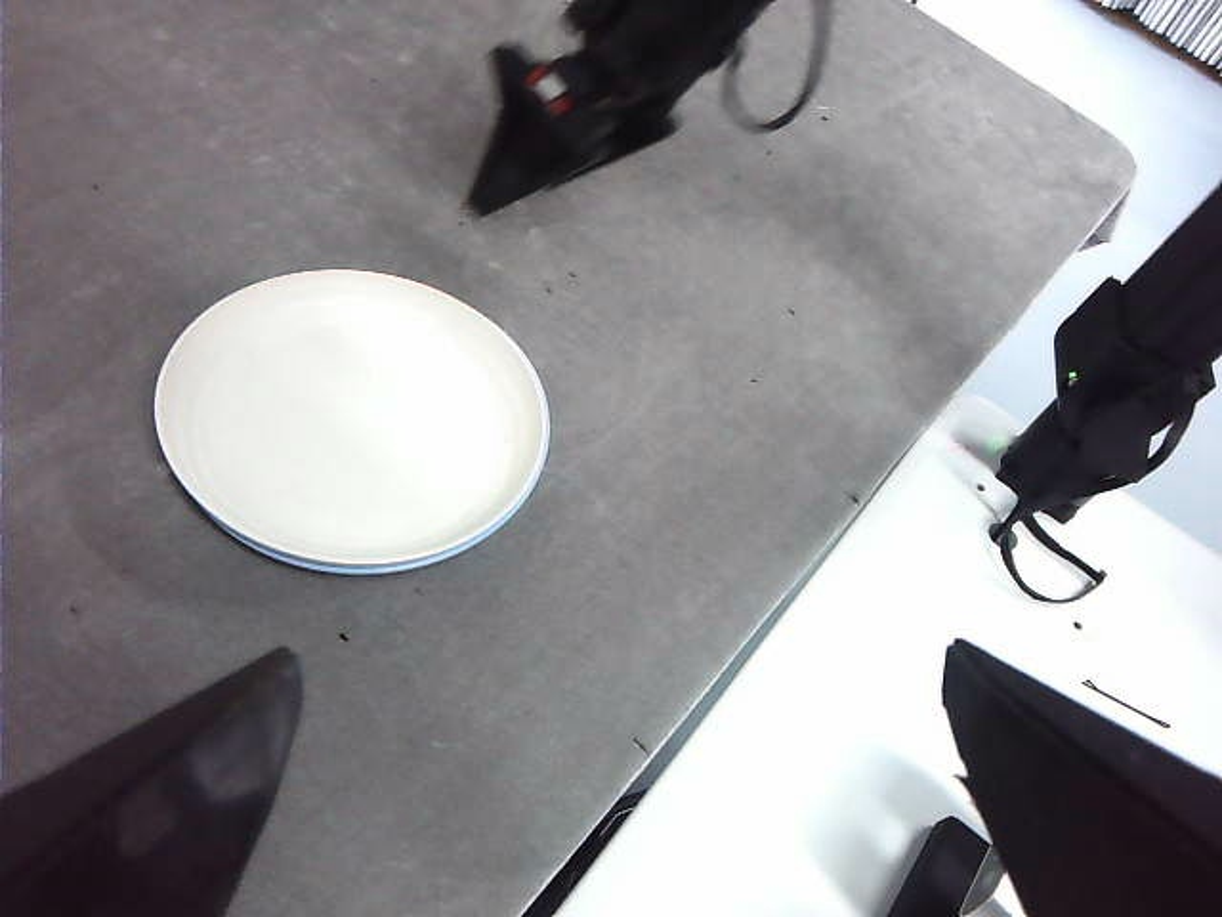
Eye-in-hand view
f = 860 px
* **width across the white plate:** 0.211 m
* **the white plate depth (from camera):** 0.501 m
